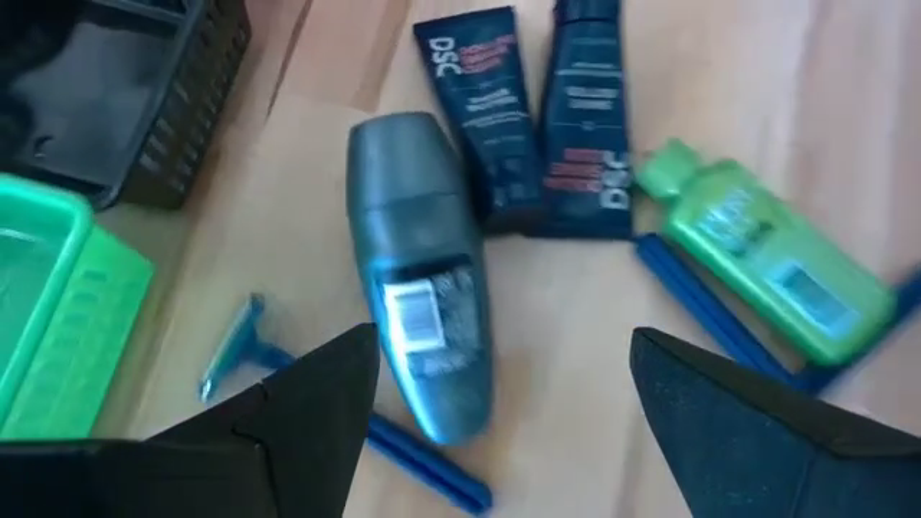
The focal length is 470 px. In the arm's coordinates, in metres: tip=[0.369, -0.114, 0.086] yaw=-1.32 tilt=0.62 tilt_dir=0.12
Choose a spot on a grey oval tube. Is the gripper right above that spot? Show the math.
Grey oval tube: at (418, 331)
Going straight down, the gripper lands at: (481, 359)
Offset right in the image ~ -0.022 m
Offset up in the image ~ 0.009 m
Image right, in the arm's axes = (cos(yaw), sin(yaw)) = (cos(-1.32), sin(-1.32)) = (0.248, -0.969)
Image up, in the arm's axes = (-sin(yaw), cos(yaw)) = (0.969, 0.248)
Move = offset right * image right + offset up * image up = -0.022 * (0.248, -0.969) + 0.009 * (0.969, 0.248) = (0.003, 0.024) m
New position = tip + move = (0.369, -0.114) + (0.003, 0.024) = (0.372, -0.090) m
Length of the move = sqrt(0.003**2 + 0.024**2) = 0.024 m
Lined up (within 0.02 m)? 0.024 >= 0.02, so no
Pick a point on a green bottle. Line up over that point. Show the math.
Green bottle: at (761, 266)
Going straight down, the gripper lands at: (481, 359)
Offset right in the image ~ 0.102 m
Offset up in the image ~ 0.033 m
Image right, in the arm's axes = (cos(yaw), sin(yaw)) = (cos(-1.32), sin(-1.32)) = (0.248, -0.969)
Image up, in the arm's axes = (-sin(yaw), cos(yaw)) = (0.969, 0.248)
Move = offset right * image right + offset up * image up = 0.102 * (0.248, -0.969) + 0.033 * (0.969, 0.248) = (0.057, -0.091) m
New position = tip + move = (0.369, -0.114) + (0.057, -0.091) = (0.426, -0.205) m
Length of the move = sqrt(0.057**2 + (-0.091)**2) = 0.107 m
Lined up to begin with (within 0.02 m)? 0.107 >= 0.02, so no
